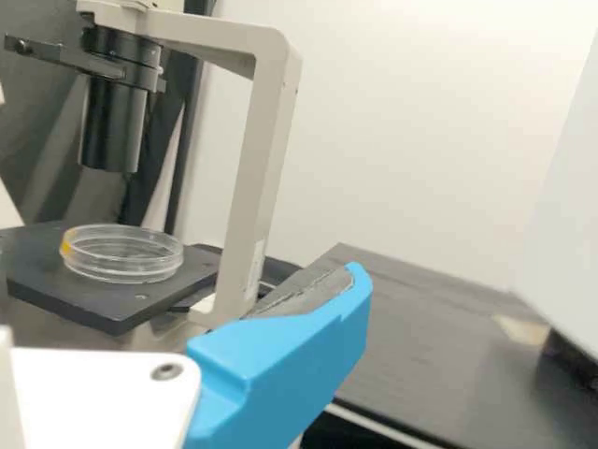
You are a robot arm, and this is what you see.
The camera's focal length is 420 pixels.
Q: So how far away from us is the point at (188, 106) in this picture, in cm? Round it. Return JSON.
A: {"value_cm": 115}
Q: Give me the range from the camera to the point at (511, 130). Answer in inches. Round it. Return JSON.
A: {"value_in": 37}
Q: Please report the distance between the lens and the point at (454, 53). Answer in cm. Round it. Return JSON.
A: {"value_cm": 96}
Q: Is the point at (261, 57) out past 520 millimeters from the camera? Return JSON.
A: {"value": false}
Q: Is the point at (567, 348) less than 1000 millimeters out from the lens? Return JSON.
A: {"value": true}
